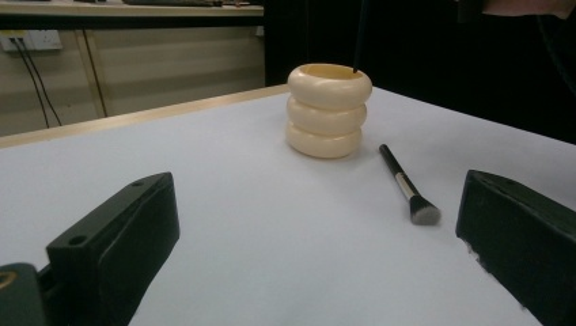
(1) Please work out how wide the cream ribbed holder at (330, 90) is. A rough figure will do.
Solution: about 0.09 m
